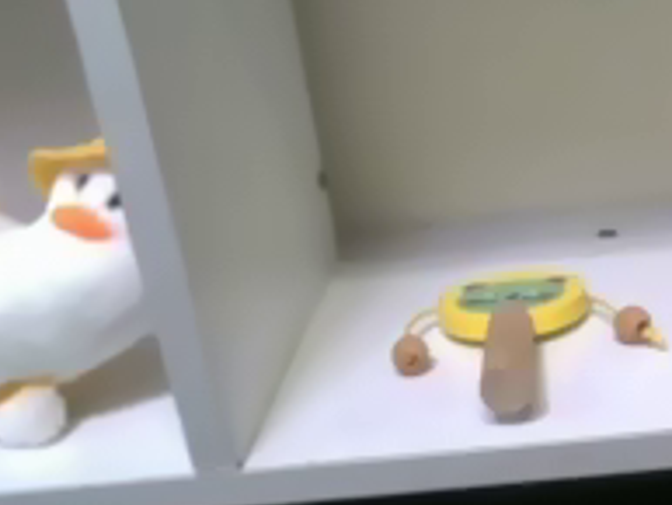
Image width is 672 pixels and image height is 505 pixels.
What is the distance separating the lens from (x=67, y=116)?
0.468 metres

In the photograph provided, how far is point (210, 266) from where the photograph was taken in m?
0.319

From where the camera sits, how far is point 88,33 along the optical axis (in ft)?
0.922

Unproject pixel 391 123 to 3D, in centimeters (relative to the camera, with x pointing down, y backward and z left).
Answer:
(-5.0, -46.5, -2.4)

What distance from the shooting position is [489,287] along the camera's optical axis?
1.283ft

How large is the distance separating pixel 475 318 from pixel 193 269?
106 millimetres

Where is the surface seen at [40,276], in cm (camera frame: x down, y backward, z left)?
(0.8, -34.5, 8.1)

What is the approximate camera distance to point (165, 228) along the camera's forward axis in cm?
29.6

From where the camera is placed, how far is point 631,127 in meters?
0.449

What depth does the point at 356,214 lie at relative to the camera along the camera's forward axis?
0.482 meters

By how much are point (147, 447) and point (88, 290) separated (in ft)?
0.156

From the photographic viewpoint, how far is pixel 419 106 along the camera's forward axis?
0.461 metres

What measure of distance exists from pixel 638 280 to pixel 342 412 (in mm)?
124

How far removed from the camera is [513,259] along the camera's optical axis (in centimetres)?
43.3

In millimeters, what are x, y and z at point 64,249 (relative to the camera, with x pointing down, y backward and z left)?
(0, -347, 74)
